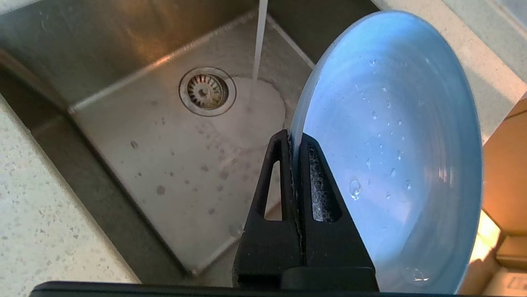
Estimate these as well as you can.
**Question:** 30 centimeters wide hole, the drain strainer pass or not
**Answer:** yes

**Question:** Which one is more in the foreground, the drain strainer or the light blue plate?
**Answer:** the light blue plate

